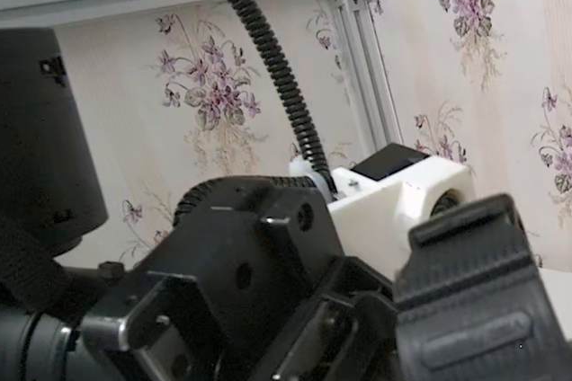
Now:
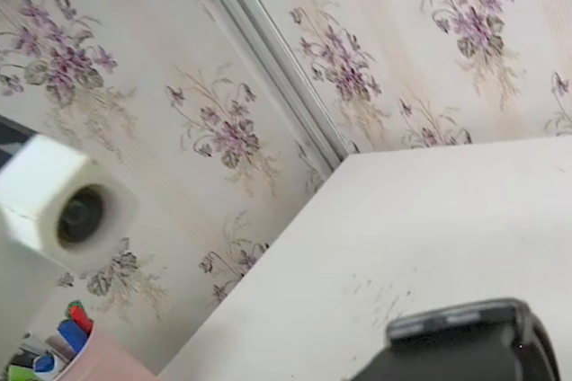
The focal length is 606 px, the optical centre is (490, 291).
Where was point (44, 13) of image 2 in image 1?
[220, 54]
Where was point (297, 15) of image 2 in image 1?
[420, 120]
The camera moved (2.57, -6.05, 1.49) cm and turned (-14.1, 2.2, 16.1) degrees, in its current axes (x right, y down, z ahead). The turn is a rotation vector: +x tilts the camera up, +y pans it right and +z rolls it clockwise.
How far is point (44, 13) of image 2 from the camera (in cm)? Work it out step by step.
Match in image 1: (220, 54)
Lens distortion: small, but non-square pixels can throw off triangulation
Estimated depth ≈ 63.8 cm
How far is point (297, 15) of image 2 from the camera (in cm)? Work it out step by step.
Match in image 1: (420, 120)
Lens distortion: small, but non-square pixels can throw off triangulation
Estimated depth ≈ 76.2 cm
